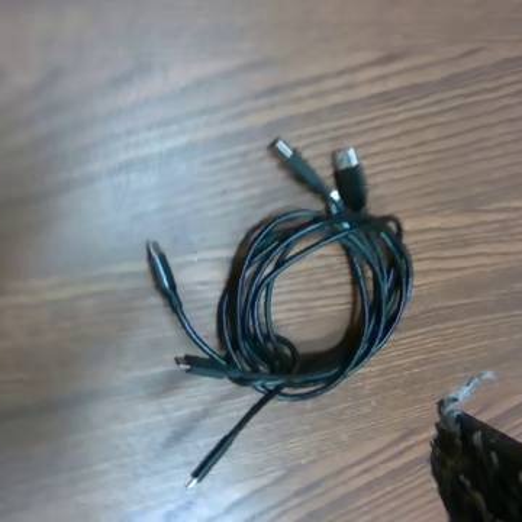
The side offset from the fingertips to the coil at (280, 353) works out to 4.7 centimetres right.
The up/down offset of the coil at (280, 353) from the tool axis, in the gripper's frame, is 12.2 centimetres down.
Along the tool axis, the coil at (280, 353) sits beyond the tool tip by 18.6 centimetres.
